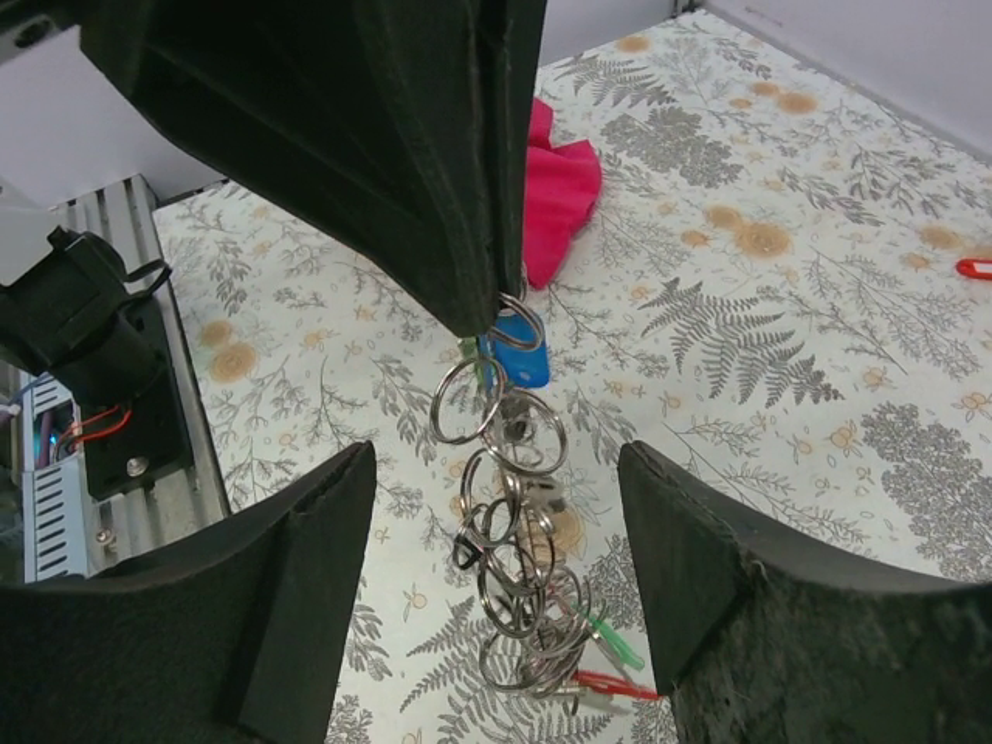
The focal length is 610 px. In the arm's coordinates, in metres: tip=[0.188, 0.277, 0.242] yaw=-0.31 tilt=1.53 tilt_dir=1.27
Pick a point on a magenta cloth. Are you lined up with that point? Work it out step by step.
Magenta cloth: pixel (563, 174)
Where the gripper would land, going straight down: (498, 454)
Error right in the image ≈ 0.032 m
Error up in the image ≈ 0.395 m
Image right, in the arm's axes = (cos(yaw), sin(yaw)) = (cos(-0.31), sin(-0.31)) = (0.952, -0.305)
Image up, in the arm's axes = (-sin(yaw), cos(yaw)) = (0.305, 0.952)
Move = error right × image right + error up × image up = 0.032 × (0.952, -0.305) + 0.395 × (0.305, 0.952) = (0.151, 0.366) m
Goal = tip + move = (0.188, 0.277) + (0.151, 0.366) = (0.339, 0.643) m
Length of the move = √(0.151² + 0.366²) = 0.396 m
Lined up (within 0.02 m)? 0.396 ≥ 0.02, so no
